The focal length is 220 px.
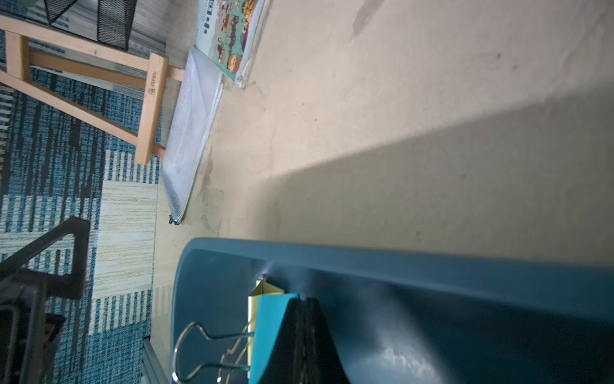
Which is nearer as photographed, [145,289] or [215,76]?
[215,76]

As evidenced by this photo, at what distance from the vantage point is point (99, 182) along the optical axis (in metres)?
0.51

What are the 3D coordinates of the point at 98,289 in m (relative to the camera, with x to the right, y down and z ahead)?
(-0.474, 0.216, 0.499)

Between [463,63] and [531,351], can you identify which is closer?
[531,351]

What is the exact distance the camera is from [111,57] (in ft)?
1.16

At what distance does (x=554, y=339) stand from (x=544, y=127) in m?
0.06

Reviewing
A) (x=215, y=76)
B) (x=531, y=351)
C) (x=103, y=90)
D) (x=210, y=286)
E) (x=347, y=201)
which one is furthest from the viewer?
(x=103, y=90)

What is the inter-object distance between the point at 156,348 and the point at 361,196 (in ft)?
1.84

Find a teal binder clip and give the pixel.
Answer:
(269, 332)

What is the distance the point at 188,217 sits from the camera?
1.149 feet

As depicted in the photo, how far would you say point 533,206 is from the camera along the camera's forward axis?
0.244ft

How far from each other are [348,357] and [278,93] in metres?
0.18

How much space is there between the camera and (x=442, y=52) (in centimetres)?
9.7

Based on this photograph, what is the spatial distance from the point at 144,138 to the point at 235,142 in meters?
0.27

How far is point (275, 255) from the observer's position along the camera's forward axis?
0.07 metres

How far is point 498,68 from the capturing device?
83 millimetres

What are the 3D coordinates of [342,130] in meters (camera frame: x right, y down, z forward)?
(0.024, -0.035, 0.135)

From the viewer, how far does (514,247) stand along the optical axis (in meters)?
0.08
